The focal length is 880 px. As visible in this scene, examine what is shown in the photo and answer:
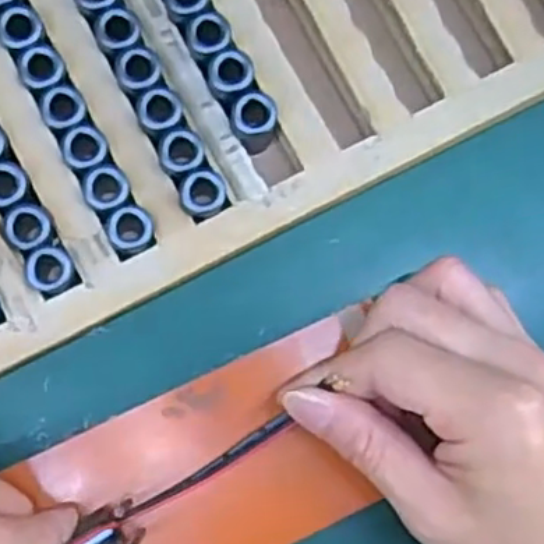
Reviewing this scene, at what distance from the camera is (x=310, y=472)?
0.354 metres

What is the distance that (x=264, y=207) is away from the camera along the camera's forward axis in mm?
339

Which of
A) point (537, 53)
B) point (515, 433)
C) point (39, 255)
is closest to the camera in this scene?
point (515, 433)

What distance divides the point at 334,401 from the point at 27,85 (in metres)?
0.164

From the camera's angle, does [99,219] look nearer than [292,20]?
Yes

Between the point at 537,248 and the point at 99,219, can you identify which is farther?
the point at 537,248

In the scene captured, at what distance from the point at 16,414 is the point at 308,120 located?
6.43 inches

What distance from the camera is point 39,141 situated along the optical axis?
1.088 ft

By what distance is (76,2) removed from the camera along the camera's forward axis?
0.340 metres

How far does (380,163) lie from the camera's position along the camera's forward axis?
34.5 centimetres

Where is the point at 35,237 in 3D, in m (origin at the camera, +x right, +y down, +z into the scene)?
(-0.087, -0.013, 0.323)

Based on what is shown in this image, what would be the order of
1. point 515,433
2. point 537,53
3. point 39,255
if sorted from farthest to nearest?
point 537,53 > point 39,255 > point 515,433

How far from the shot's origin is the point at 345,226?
0.365 meters

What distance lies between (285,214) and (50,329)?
0.099 meters

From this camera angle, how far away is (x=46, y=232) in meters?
0.323

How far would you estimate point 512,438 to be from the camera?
10.93 inches

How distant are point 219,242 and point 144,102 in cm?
6.0

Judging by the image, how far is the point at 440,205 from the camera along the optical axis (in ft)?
1.216

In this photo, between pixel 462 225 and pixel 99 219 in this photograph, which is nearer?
pixel 99 219

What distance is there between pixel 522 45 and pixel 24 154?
0.198 meters

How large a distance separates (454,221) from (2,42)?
0.194 metres

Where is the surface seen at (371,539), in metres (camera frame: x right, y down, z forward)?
(0.039, 0.105, 0.346)

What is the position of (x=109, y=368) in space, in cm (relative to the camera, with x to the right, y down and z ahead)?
(-6.5, 3.9, 35.2)
